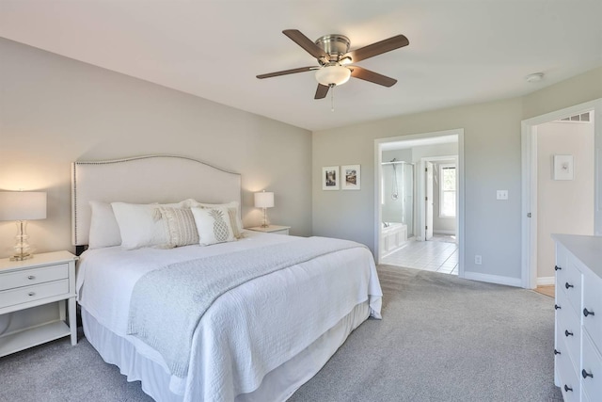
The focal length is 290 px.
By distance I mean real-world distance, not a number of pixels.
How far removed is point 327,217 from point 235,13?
12.6ft

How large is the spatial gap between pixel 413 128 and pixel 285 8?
3040 mm

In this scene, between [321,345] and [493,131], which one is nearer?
[321,345]

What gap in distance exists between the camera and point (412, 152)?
720 cm

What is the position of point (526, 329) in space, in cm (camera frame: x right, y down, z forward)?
(197, 112, 251)

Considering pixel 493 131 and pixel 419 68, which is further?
pixel 493 131

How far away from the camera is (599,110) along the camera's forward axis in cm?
263

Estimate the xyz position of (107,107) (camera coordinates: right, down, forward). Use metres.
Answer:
(-1.89, -0.91, 2.81)

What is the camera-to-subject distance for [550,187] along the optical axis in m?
3.63

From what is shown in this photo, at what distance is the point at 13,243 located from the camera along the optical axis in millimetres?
2320

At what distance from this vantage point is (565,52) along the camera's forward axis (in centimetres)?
242

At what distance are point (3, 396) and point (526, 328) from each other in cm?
386

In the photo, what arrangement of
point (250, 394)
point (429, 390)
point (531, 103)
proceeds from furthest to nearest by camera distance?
point (531, 103) → point (429, 390) → point (250, 394)

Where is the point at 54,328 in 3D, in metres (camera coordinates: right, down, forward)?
(-2.02, 1.04, 2.35)

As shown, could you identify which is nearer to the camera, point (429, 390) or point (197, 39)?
point (429, 390)

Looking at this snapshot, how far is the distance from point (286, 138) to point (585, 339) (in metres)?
4.26

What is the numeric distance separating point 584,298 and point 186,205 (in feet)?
9.97

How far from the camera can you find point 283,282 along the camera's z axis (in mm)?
1714

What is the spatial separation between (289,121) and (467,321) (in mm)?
3622

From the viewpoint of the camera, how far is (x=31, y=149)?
2385 millimetres

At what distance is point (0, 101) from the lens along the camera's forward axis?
223 centimetres

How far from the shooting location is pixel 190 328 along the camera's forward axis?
128 cm

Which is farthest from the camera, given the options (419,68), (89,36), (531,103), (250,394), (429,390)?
(531,103)
